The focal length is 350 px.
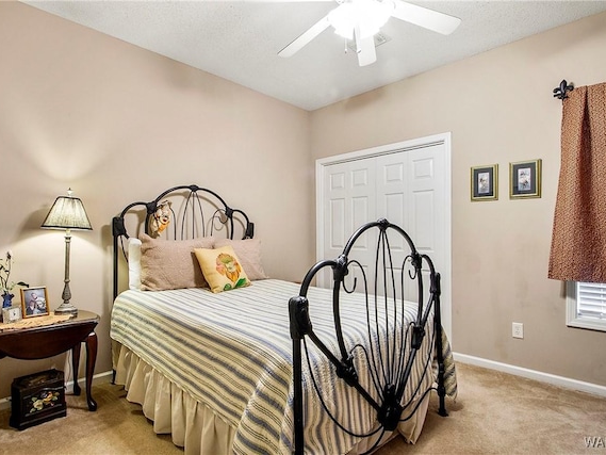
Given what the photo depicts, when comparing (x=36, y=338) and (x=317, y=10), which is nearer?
(x=36, y=338)

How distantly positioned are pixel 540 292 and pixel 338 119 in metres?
2.60

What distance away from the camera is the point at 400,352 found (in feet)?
5.89

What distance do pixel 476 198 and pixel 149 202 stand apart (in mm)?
2749

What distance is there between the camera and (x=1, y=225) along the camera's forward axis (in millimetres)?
2177

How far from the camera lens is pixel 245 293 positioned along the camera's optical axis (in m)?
2.49

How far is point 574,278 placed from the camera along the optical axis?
2.47 meters

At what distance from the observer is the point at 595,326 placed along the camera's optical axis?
8.20ft

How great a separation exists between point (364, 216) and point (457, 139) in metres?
1.19

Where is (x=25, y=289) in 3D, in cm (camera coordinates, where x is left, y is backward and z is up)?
(168, -208, -37)

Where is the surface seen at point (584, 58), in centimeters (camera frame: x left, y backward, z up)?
(-198, -255, 120)

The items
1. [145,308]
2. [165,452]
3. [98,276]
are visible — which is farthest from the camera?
[98,276]

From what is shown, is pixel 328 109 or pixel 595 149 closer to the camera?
pixel 595 149

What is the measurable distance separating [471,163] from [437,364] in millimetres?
1796

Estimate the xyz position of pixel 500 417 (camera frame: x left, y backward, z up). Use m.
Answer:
(-1.17, -2.14, -1.13)

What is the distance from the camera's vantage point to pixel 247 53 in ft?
9.79

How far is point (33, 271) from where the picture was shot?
2296 mm

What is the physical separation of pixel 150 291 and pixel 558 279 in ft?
9.45

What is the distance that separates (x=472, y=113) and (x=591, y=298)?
5.50 ft

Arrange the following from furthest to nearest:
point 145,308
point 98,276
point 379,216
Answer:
point 379,216, point 98,276, point 145,308

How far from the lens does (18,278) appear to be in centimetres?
223

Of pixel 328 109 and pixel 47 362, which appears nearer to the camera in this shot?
pixel 47 362

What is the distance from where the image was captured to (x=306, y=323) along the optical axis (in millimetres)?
1257
